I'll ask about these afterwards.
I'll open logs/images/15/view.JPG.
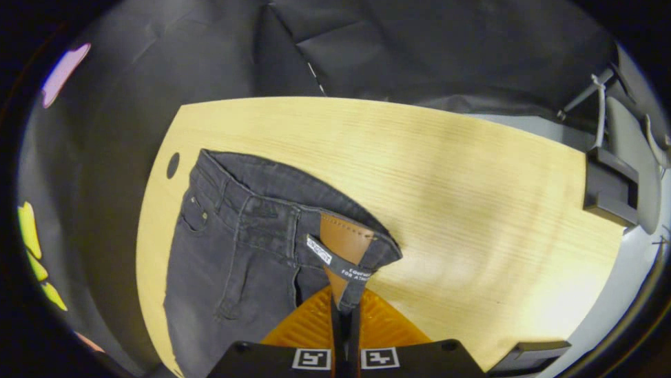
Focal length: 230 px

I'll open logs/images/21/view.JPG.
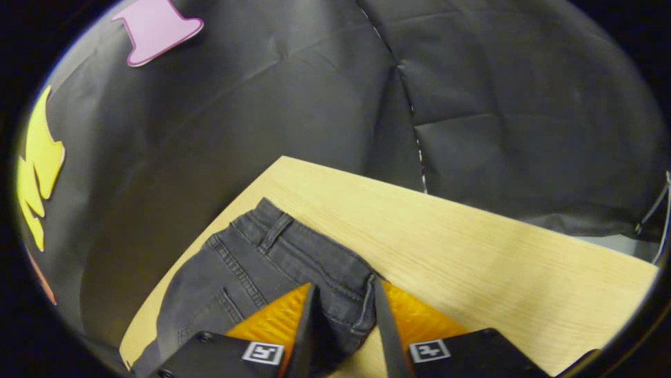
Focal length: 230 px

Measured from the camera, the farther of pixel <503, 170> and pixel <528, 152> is pixel <503, 170>.
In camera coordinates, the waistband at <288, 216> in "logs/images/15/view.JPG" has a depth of 176 millimeters.
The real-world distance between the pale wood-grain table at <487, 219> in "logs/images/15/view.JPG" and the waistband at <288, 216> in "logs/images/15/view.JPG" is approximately 151 millimeters.
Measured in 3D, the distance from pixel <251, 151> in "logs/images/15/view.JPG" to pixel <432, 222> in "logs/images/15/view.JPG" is 205 millimeters.
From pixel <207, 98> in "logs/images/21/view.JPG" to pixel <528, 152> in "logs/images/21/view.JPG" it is 882 millimeters.
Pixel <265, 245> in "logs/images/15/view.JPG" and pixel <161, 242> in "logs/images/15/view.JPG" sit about 305 millimeters from each other.
